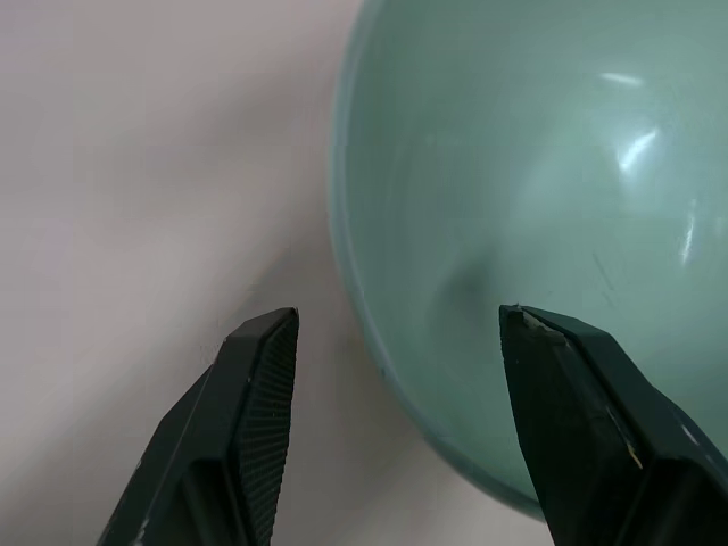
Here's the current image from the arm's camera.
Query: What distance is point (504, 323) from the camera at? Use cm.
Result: It's roughly 9.7 cm from the lens.
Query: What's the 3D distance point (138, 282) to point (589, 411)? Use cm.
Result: Estimated: 10.8 cm.
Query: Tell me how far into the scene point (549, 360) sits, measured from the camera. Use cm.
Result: About 7.6 cm from the camera.
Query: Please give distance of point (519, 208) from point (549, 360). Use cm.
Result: Best guess: 5.8 cm.
